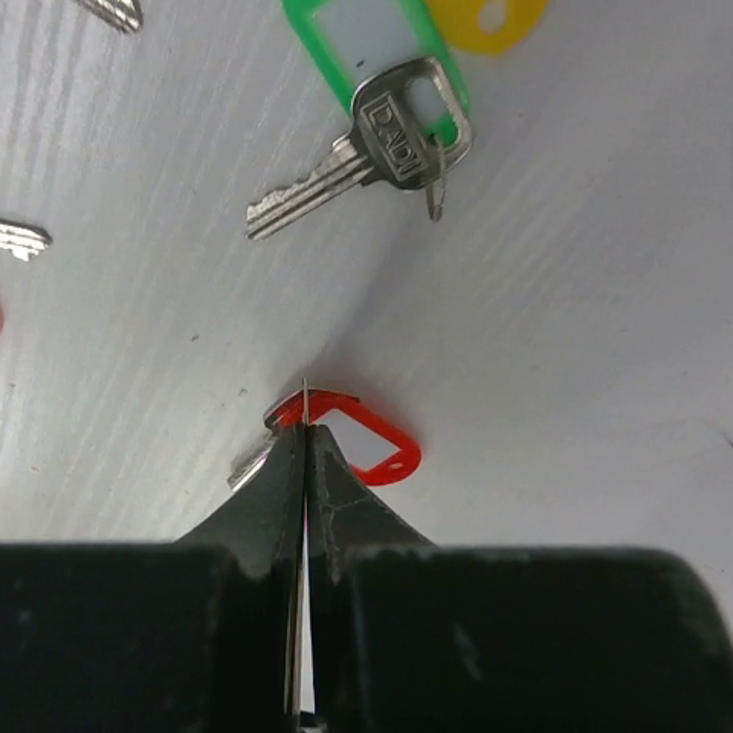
Operator: If a cloth is pulled across the picture starting from the left edge, which gets covered first: the yellow tag at pixel (478, 26) or the green tag at pixel (356, 38)?
Robot: the green tag
Operator: Facing the same way as the lens, would the yellow tag at pixel (478, 26) be off to your right or left?
Robot: right
